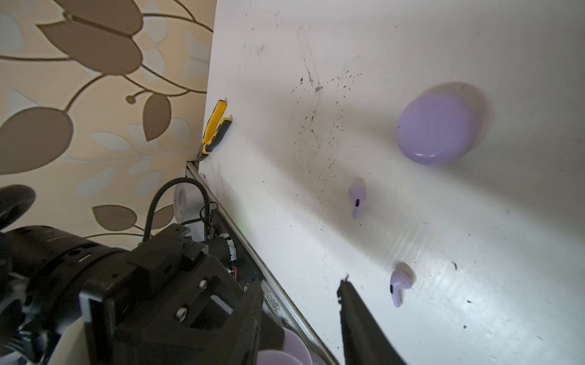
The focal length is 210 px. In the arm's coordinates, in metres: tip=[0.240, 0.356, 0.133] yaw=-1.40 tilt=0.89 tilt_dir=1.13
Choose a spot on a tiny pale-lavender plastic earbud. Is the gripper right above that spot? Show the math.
Tiny pale-lavender plastic earbud: at (358, 188)
Going straight down, the gripper lands at: (396, 236)
Gap right in the picture ≈ -0.033 m
Gap up in the picture ≈ 0.039 m
Picture right, in the arm's axes = (cos(yaw), sin(yaw)) = (cos(-1.40), sin(-1.40)) = (0.170, -0.985)
Picture up, in the arm's axes = (-sin(yaw), cos(yaw)) = (0.985, 0.170)
Move = gap right × picture right + gap up × picture up = -0.033 × (0.170, -0.985) + 0.039 × (0.985, 0.170) = (0.033, 0.039) m
Target = tip + move = (0.240, 0.356) + (0.033, 0.039) = (0.273, 0.395) m
Length of the move = √(0.033² + 0.039²) = 0.051 m
Lined up (within 0.02 m)? 0.051 ≥ 0.02, so no
